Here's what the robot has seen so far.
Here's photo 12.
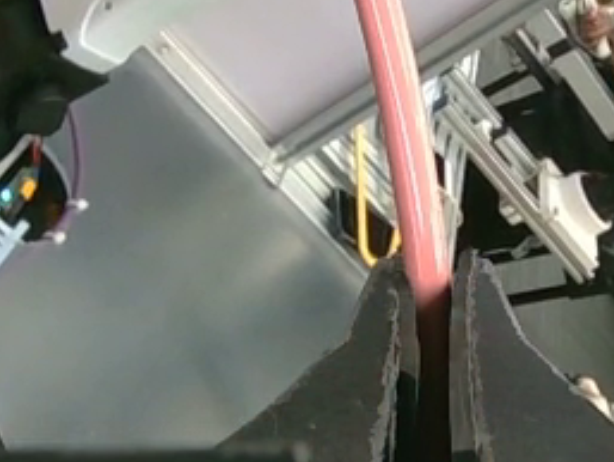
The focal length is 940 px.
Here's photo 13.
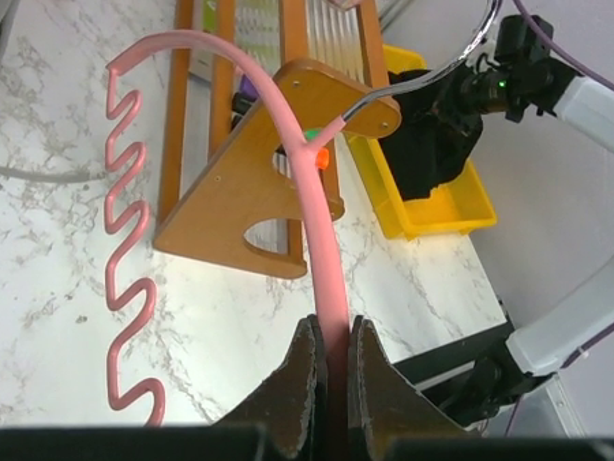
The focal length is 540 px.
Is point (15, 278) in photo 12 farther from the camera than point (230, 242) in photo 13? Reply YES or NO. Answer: YES
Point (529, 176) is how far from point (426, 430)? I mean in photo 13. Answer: 37.9 inches
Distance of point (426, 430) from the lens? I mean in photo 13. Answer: 2.9 inches
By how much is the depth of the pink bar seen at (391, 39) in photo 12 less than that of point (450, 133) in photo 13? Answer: 28.1 inches
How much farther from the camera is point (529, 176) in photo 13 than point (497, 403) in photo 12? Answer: 34.0 inches
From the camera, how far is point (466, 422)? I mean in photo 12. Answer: 3.2 inches
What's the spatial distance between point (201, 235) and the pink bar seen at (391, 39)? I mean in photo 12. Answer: 30.2 inches
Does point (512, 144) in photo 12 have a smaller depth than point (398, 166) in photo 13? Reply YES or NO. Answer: NO
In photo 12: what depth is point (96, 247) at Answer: 30.9 inches
